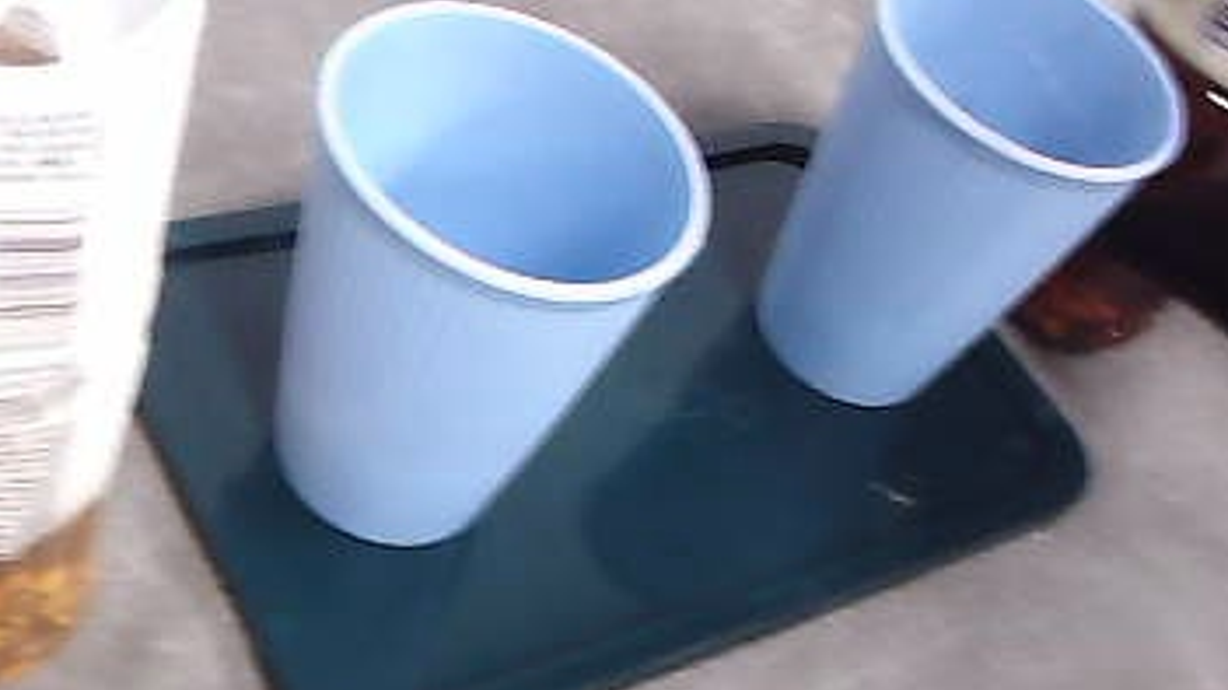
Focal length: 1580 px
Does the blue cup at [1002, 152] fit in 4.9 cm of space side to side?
no
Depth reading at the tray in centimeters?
42.4 cm
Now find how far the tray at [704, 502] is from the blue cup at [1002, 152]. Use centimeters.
11.5 cm
